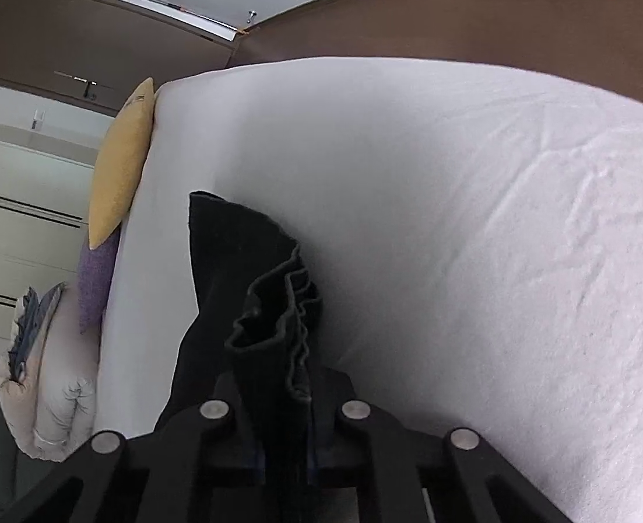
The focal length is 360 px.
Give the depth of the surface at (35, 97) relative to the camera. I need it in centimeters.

210.9 cm or so.

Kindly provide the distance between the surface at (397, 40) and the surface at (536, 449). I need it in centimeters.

Estimated: 134.1 cm.

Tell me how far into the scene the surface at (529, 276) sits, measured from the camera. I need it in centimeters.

About 8.9 cm.

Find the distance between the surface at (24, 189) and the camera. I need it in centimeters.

209.0 cm, roughly.

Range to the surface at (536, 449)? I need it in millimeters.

The surface at (536, 449) sits about 71 mm away.

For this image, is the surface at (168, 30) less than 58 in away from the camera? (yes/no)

No

